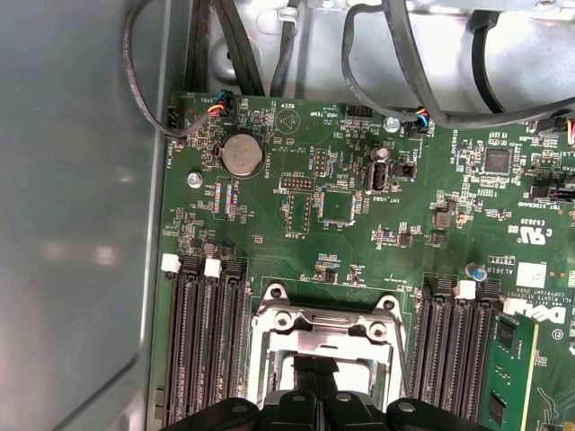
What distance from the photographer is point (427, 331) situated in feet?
0.57

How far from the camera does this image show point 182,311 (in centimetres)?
17.9

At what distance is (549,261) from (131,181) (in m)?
0.20

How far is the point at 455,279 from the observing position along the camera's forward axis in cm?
17.2

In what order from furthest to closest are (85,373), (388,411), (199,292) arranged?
(199,292), (85,373), (388,411)

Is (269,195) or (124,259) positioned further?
(269,195)

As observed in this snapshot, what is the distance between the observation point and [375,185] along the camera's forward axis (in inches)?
6.36

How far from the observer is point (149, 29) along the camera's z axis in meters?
0.16

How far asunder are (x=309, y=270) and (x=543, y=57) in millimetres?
161

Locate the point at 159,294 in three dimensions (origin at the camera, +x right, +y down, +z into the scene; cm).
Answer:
(-6.6, 3.8, 18.2)

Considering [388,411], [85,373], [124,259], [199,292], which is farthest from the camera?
[199,292]

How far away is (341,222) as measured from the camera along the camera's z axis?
0.18 meters

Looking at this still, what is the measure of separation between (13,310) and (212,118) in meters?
0.12

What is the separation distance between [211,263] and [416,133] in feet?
0.37

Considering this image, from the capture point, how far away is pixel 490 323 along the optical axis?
166 mm

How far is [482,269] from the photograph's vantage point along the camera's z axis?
0.16 m

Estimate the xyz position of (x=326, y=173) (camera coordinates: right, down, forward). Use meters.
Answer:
(0.019, -0.023, 0.175)

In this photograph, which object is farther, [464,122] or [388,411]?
[464,122]

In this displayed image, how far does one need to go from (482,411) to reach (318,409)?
0.11m

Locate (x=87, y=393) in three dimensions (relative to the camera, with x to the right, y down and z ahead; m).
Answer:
(-0.078, 0.067, 0.136)

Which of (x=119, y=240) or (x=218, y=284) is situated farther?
(x=218, y=284)

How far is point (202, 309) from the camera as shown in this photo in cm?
17.9

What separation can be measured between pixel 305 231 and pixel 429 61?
0.359 feet
